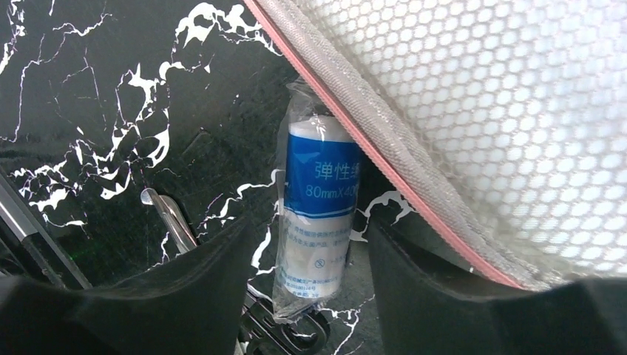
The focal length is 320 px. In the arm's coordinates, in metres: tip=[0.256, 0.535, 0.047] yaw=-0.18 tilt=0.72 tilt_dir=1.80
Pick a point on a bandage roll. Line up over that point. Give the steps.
Bandage roll: pixel (319, 194)
Spot straight below the gripper: (297, 218)
Offset right in the picture ≈ 0.014 m
Offset up in the picture ≈ 0.015 m
Picture right, in the arm's axes = (cos(yaw), sin(yaw)) = (cos(-0.18), sin(-0.18)) = (0.984, -0.179)
Picture up, in the arm's axes = (-sin(yaw), cos(yaw)) = (0.179, 0.984)
Move = offset right × picture right + offset up × picture up = 0.014 × (0.984, -0.179) + 0.015 × (0.179, 0.984) = (0.016, 0.012) m
Goal = tip + move = (0.256, 0.535) + (0.016, 0.012) = (0.272, 0.547) m
Length of the move = √(0.016² + 0.012²) = 0.02000 m
Lined up before the move (within 0.02 m)? 0.02000 ≥ 0.02, so no
